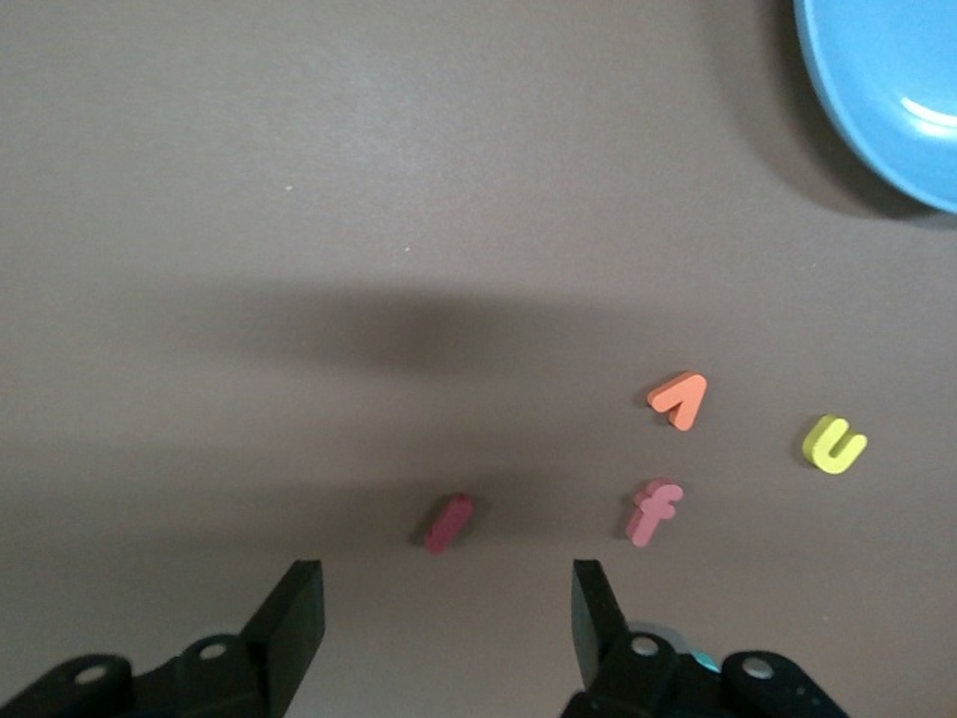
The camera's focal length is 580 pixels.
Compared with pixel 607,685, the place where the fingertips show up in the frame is higher.
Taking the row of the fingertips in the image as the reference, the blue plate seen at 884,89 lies above it.
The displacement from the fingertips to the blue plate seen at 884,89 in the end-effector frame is 16.8 cm right, 16.5 cm up and 7.7 cm forward.
